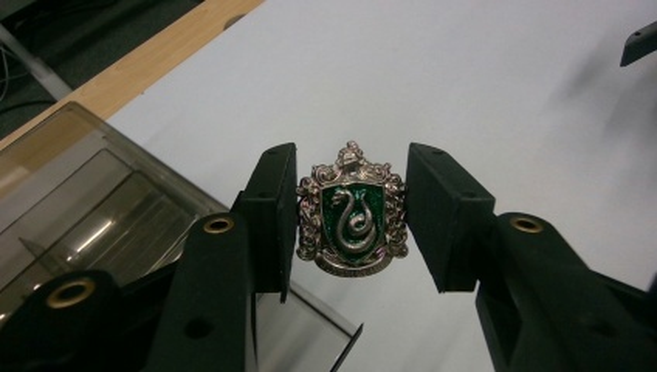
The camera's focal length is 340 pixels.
[request] Please report the distance between the lens and the silver crest badge at pixel (352, 211). Give it in cm. Round it. Just the number.
[reply] 9
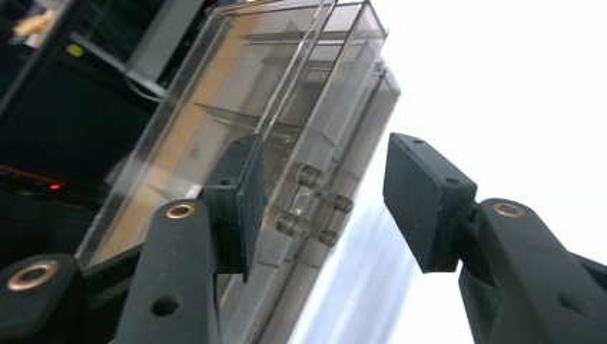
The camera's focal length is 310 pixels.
[request] Please report the distance between the lens and the box at pixel (272, 113). Give it in cm. Round it. Just the number.
[reply] 17
